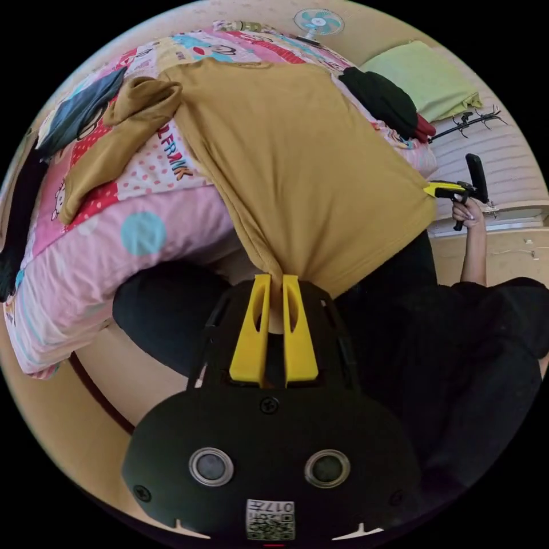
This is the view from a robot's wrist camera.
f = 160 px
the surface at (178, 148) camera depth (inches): 7
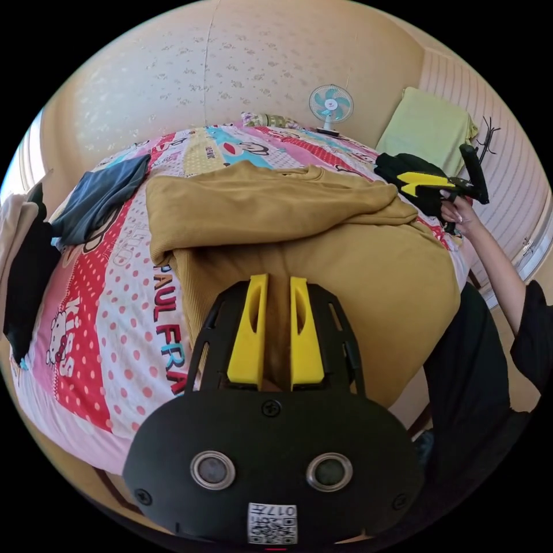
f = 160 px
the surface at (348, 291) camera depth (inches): 7
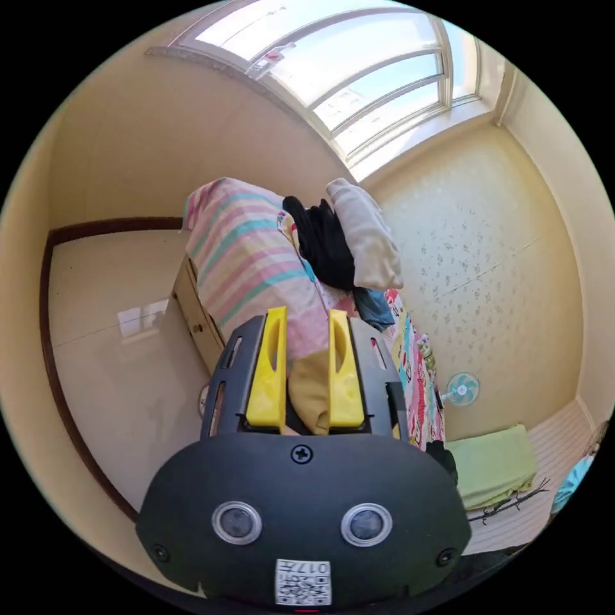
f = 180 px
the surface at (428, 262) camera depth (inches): 73
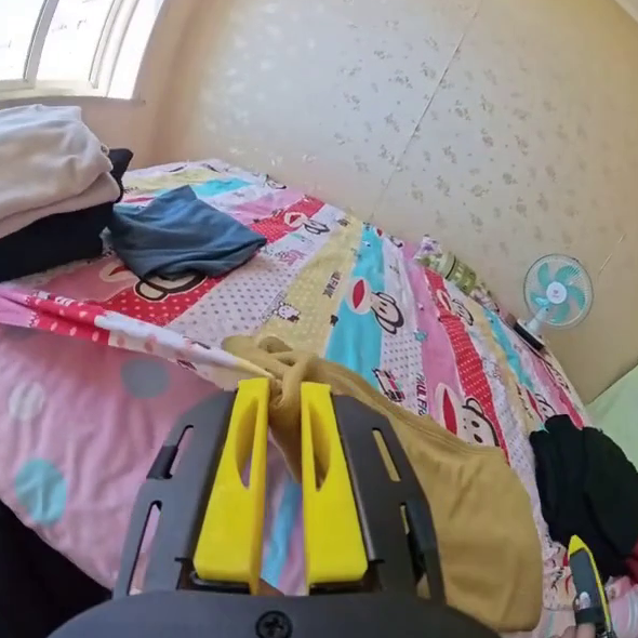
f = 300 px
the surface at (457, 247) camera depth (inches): 72
